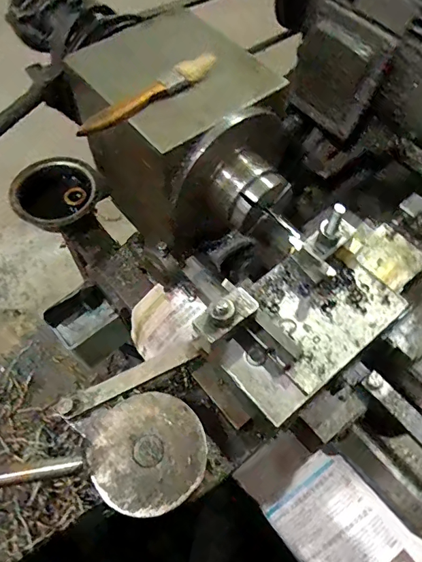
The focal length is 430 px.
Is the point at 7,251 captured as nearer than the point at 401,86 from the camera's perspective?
No

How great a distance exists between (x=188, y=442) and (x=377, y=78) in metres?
0.480

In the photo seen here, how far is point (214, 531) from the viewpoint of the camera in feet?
1.652

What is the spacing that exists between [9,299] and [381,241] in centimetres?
131.9

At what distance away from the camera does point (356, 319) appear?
0.406 meters

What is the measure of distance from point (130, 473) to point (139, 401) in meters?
0.060

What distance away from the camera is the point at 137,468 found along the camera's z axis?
0.367m

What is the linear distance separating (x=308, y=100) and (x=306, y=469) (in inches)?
19.08

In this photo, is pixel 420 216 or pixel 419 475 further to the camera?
pixel 420 216

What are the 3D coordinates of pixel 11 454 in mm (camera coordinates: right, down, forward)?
(-550, 479, 1200)

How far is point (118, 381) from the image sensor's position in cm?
39.7

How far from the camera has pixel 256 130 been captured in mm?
556

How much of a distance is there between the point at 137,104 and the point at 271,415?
29.9 centimetres

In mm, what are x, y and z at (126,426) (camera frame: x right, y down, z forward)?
(-75, 128, 383)

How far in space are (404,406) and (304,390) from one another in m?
0.111

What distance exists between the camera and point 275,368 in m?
0.378

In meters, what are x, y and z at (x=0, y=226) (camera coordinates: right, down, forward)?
(-0.732, -0.190, 1.508)

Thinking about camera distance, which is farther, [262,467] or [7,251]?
[7,251]

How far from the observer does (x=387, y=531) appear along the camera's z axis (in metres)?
0.456

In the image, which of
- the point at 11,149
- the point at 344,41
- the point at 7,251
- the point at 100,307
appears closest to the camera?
the point at 344,41

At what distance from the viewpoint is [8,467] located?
1.186 m

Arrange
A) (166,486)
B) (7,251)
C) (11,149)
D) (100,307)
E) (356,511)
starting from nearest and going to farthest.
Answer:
(166,486), (356,511), (100,307), (11,149), (7,251)

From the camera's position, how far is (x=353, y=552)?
459 mm
